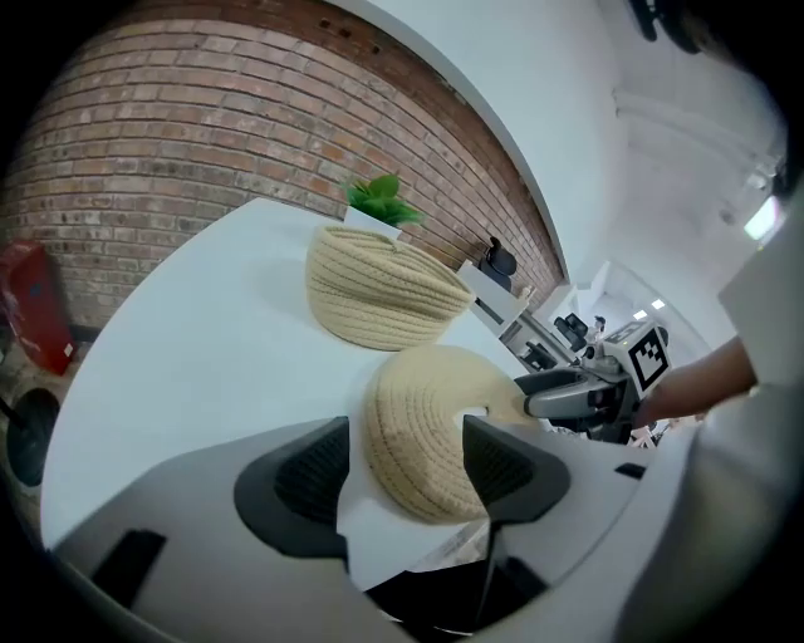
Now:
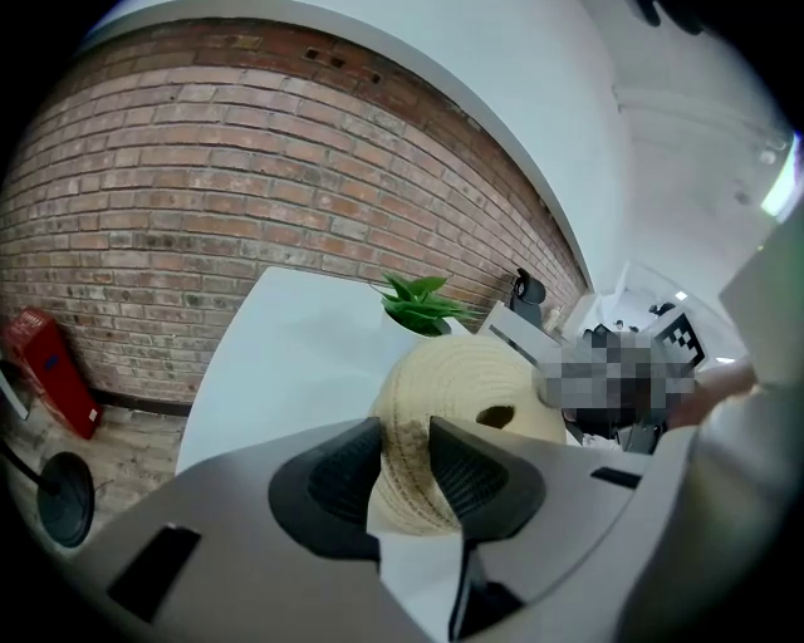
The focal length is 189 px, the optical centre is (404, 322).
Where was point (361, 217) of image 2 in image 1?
[346, 164]
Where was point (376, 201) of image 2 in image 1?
[361, 151]
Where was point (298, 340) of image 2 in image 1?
[276, 233]
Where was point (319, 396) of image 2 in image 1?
[285, 257]
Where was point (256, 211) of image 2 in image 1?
[256, 148]
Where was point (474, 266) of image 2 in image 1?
[448, 227]
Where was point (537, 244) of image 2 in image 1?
[513, 219]
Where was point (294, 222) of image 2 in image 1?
[287, 161]
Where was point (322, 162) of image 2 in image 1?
[318, 114]
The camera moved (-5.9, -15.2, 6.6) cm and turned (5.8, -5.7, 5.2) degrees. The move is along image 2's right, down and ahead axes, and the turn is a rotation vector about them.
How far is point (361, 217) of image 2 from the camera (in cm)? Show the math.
Same point in image 1: (346, 164)
Lens distortion: too large to triangulate
Depth by eye ≈ 54.0 cm
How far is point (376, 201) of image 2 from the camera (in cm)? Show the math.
Same point in image 1: (361, 151)
Lens distortion: too large to triangulate
Depth by eye ≈ 53.0 cm
